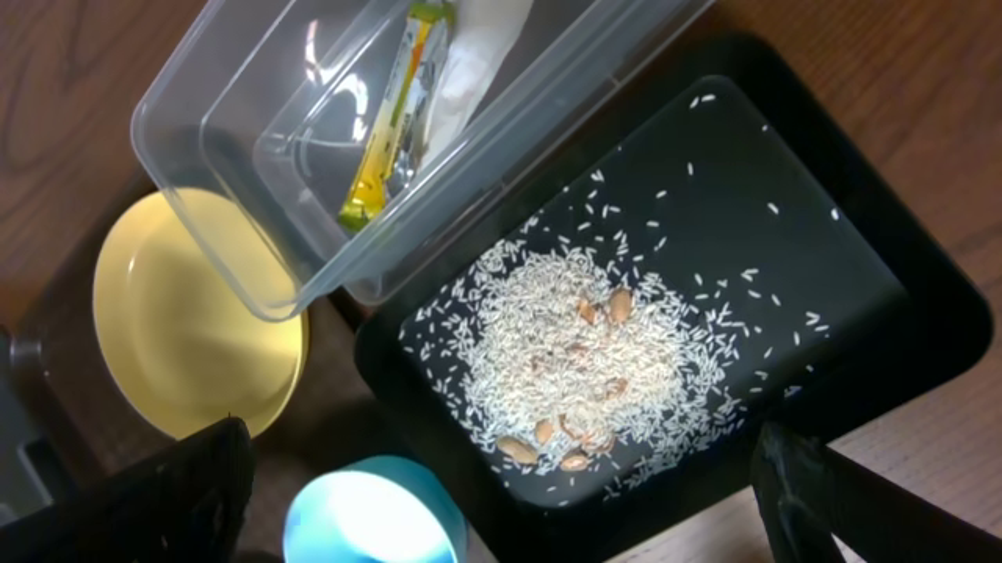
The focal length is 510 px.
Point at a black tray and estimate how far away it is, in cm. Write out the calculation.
Position in the image: (857, 268)
Edge pixels: (455, 495), (872, 170)
Span in the image = √((872 − 455)² + (495 − 170)²) = 529 px
True span ≈ 28.8 cm
Depth = focal length × true span / span in the image = 510 × 28.8 / 529 = 27.8 cm
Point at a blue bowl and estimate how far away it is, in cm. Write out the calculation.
Position in the image: (373, 513)
Edge pixels: (290, 509), (459, 509)
Span in the image = 459 − 290 = 169 px
True span ≈ 10.8 cm
Depth = focal length × true span / span in the image = 510 × 10.8 / 169 = 32.6 cm
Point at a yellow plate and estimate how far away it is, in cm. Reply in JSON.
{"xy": [204, 360], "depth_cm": 37.9}
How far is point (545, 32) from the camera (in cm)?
27.1
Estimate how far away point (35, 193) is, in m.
0.413
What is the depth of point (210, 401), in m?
0.381
